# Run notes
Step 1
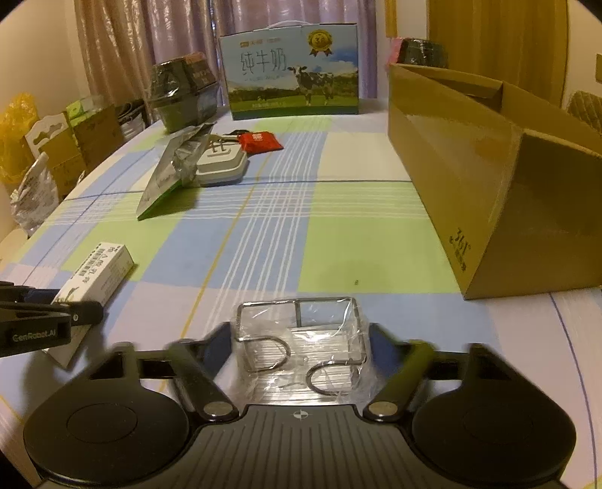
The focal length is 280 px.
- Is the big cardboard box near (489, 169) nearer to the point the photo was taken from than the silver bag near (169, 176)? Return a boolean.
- true
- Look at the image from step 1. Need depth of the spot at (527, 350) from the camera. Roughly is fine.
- 146 mm
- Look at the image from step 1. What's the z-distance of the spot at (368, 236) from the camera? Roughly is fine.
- 249 mm
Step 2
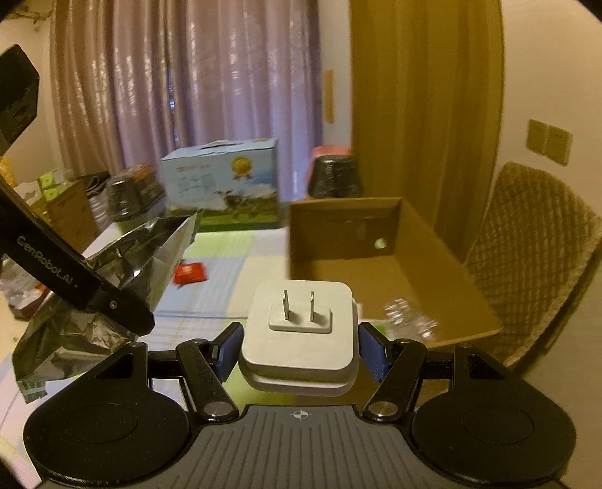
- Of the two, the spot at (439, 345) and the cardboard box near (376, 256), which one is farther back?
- the cardboard box near (376, 256)
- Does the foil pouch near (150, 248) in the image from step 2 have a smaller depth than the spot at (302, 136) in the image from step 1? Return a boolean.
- true
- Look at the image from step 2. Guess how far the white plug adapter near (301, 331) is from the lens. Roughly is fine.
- 125 mm
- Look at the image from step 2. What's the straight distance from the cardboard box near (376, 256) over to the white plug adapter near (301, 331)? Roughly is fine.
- 467 mm
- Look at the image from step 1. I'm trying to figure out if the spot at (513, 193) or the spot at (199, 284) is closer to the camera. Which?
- the spot at (513, 193)
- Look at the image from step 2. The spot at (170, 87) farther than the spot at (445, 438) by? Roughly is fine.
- 1191 mm
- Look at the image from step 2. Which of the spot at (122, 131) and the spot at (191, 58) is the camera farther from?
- the spot at (122, 131)
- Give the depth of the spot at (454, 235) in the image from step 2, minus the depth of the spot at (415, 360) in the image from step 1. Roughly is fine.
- 821 mm
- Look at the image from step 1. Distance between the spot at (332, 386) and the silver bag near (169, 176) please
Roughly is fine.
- 286 mm
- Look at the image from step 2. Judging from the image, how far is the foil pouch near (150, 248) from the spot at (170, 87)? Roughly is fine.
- 1563 mm
